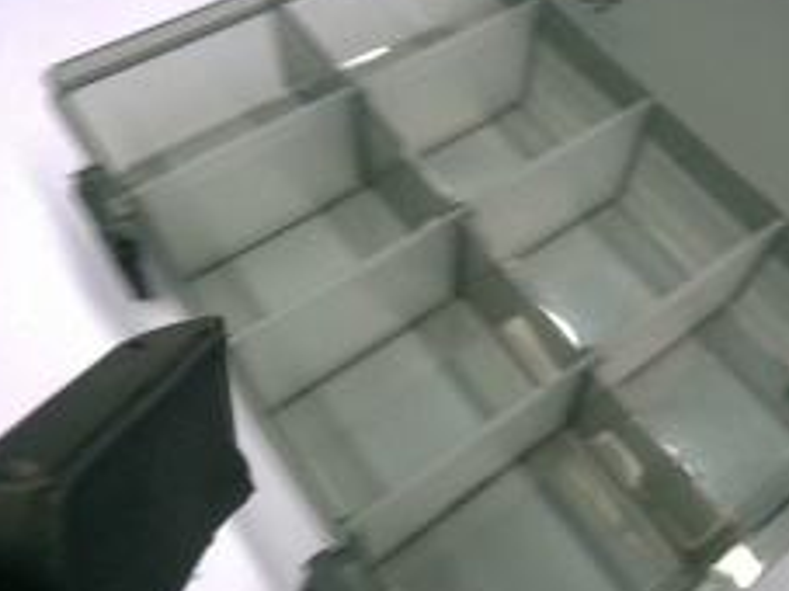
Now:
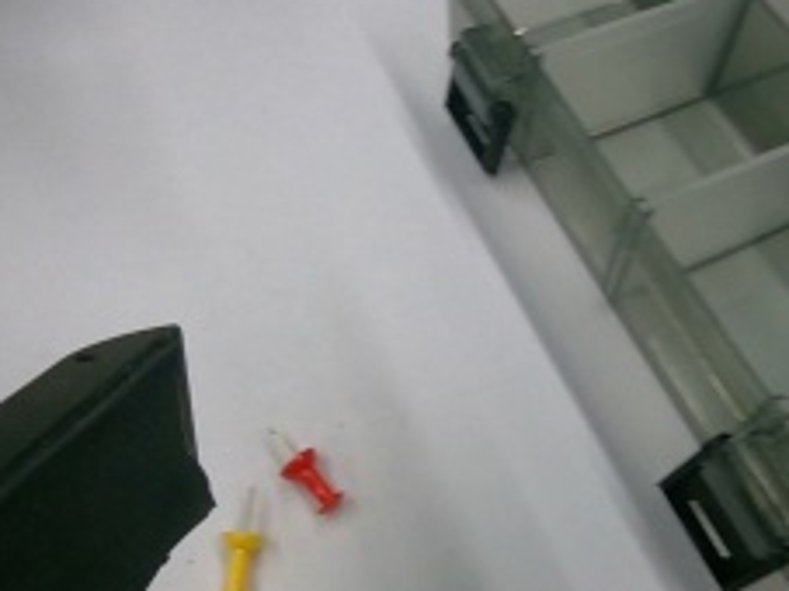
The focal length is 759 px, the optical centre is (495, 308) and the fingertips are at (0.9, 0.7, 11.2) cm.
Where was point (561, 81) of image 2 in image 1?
[162, 218]
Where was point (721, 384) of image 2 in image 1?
[313, 507]
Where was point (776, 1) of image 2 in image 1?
[383, 102]
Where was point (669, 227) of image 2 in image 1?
[267, 354]
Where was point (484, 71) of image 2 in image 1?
[102, 210]
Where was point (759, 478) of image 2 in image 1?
out of view
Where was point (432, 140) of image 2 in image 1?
[89, 269]
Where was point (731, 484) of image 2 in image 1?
out of view
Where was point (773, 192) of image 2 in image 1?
[408, 281]
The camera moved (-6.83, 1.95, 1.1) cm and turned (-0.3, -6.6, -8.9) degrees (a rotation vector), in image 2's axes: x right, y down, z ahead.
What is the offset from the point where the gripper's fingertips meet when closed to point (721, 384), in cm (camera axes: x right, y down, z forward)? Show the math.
In image 1: (313, 507)
Lens distortion: small
Without the rotation = (313, 507) rotated by (0.3, 6.6, 8.9) degrees = (376, 475)
Parallax in x = 376 - 721 = -345 px
Pixels from centre = 376 - 495 = -119 px
Depth = (focal length * move right - pixels from centre * move ahead) / parallax = (759 * (-6.83) - (-119) * 1.1) / (-345) = (-5183.97 - (-130.9)) / (-345) = -5053.07 / (-345) = 14.6 cm
Right of the camera = (x - centre x) * depth / focal length = (721 - 495) * 14.6 / 759 = 4.3 cm
Down from the camera = (y - centre y) * depth / focal length = (384 - 308) * 14.6 / 759 = 1.5 cm
Offset = (right, down, depth) - fingertips = (4.3, 1.5, 14.6) - (0.9, 0.7, 11.2) = (3.4, 0.8, 3.4) cm
Between the fingers? no
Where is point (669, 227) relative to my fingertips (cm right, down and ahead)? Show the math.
In image 1: (267, 354)
Lens distortion: small
Without the rotation = (267, 354) rotated by (0.3, 6.6, 8.9) degrees = (355, 321)
Parallax in x = 355 - 669 = -314 px
Pixels from centre = 355 - 495 = -140 px
Depth = (focal length * move right - pixels from centre * move ahead) / parallax = (759 * (-6.83) - (-140) * 1.1) / (-314) = (-5183.97 - (-154)) / (-314) = -5029.97 / (-314) = 16.0 cm
Right of the camera = (x - centre x) * depth / focal length = (669 - 495) * 16.0 / 759 = 3.7 cm
Down from the camera = (y - centre y) * depth / focal length = (227 - 308) * 16.0 / 759 = -1.7 cm
Offset = (right, down, depth) - fingertips = (3.7, -1.7, 16.0) - (0.9, 0.7, 11.2) = (2.8, -2.4, 4.8) cm
Between the fingers? no
